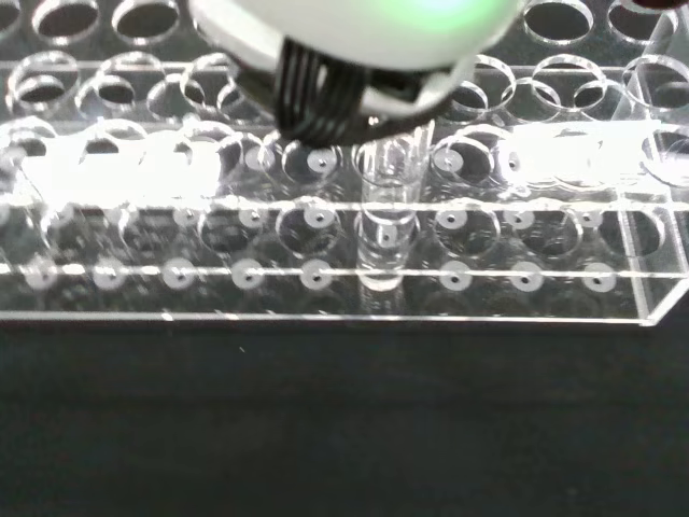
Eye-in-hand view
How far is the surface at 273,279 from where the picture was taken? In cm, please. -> 22.9
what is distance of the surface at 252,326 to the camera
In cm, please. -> 22.3
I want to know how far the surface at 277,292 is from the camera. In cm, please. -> 22.8
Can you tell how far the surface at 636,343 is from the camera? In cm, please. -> 21.7
